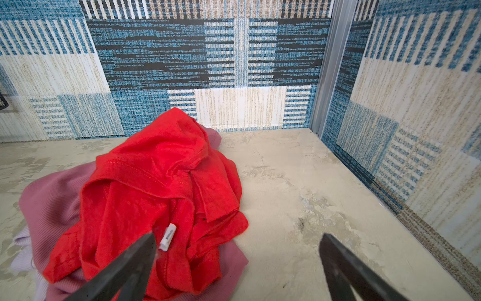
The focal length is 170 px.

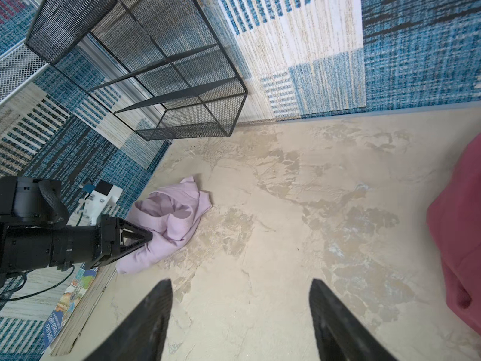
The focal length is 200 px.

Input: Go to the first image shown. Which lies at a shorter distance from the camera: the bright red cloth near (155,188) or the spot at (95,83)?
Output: the bright red cloth near (155,188)
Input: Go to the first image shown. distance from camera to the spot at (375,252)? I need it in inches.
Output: 8.5 inches
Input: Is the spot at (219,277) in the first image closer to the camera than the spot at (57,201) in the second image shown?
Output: yes
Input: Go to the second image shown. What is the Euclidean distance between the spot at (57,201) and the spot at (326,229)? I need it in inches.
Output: 16.1 inches
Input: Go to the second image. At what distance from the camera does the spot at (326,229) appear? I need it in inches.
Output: 12.2 inches
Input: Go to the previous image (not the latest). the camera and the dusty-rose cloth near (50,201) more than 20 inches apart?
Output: no
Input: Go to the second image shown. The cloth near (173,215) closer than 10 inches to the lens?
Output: no
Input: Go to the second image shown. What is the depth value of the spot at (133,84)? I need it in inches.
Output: 23.7 inches
